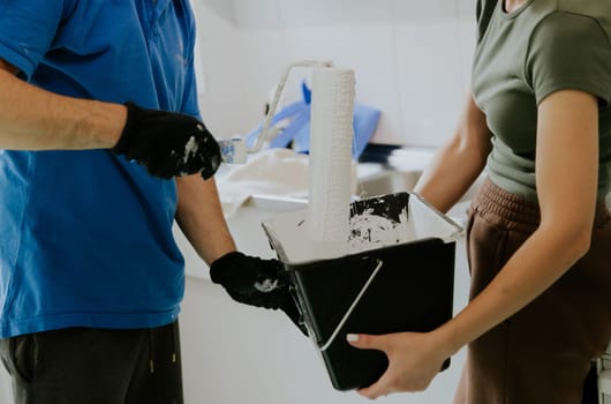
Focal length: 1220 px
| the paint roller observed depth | 1.90 metres |
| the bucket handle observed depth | 1.49 metres |
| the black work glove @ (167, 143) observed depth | 1.47 metres |
